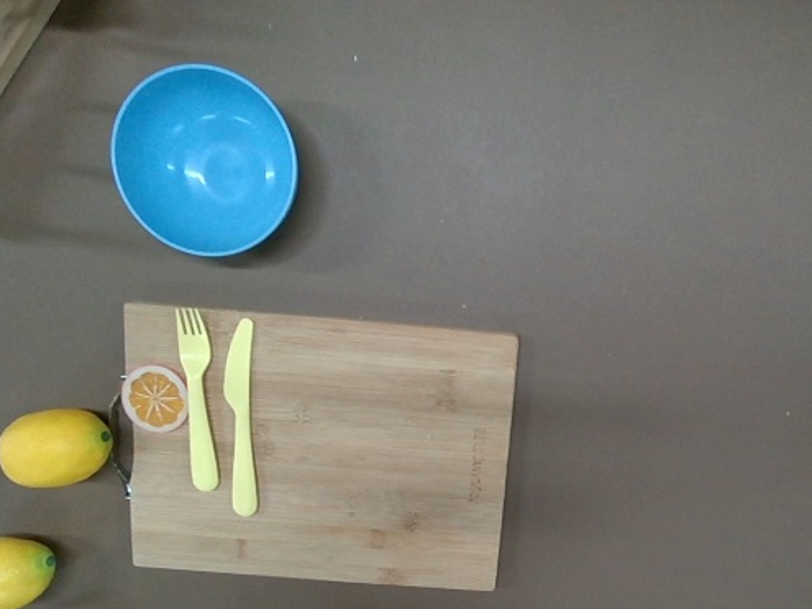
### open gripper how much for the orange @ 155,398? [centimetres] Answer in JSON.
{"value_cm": 5.5}

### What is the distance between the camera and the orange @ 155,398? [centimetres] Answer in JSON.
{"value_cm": 53.7}

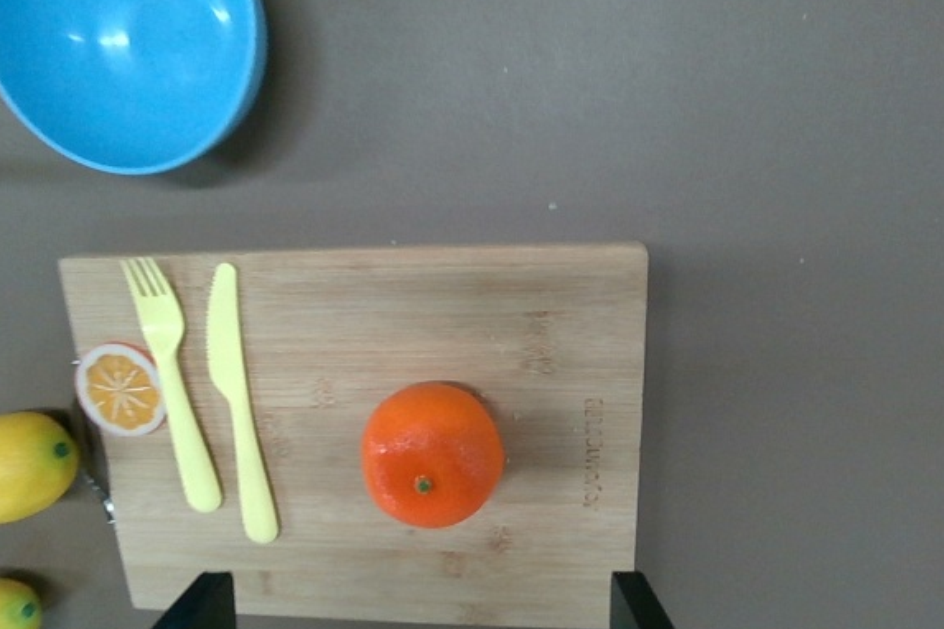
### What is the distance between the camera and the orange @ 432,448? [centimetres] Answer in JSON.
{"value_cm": 31.4}

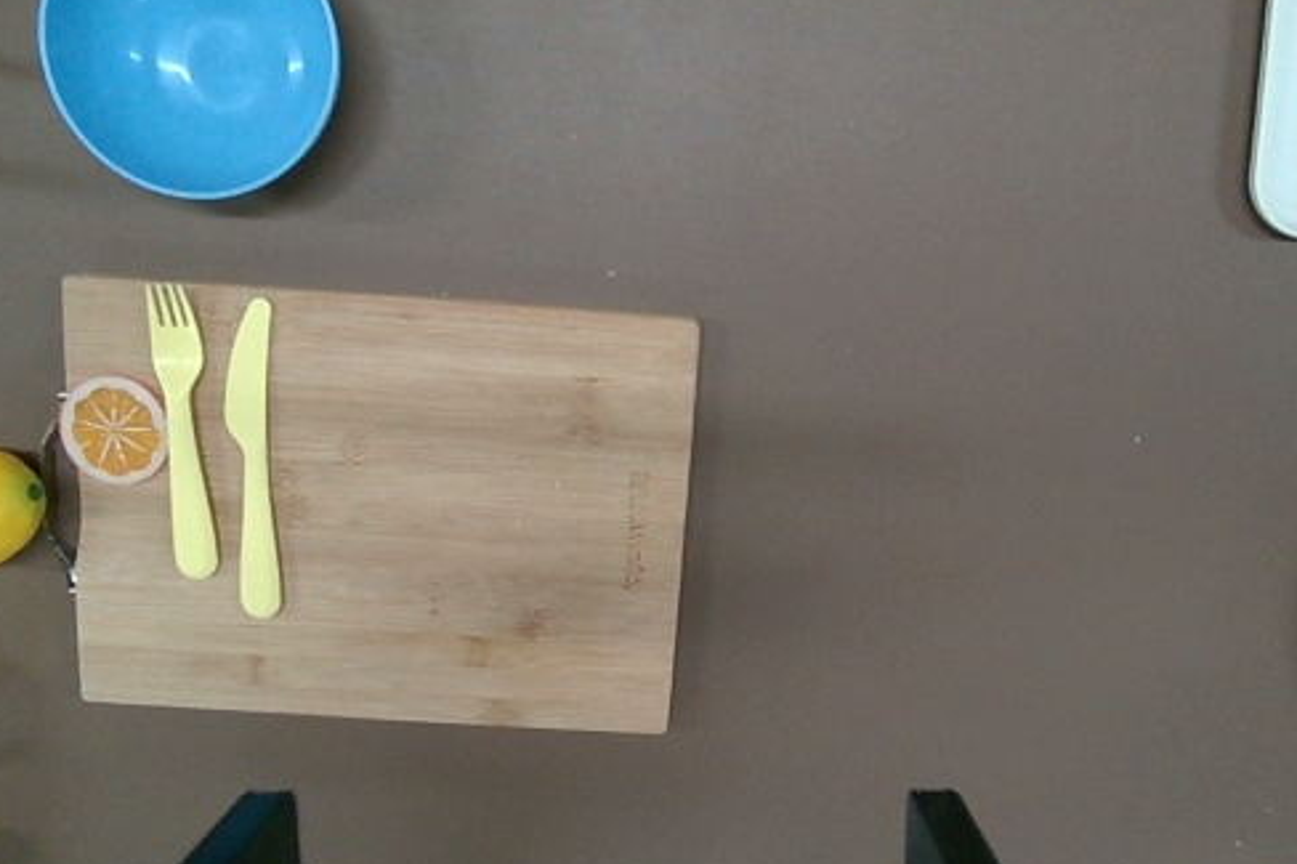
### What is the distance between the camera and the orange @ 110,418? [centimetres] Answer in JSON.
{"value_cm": 53.7}

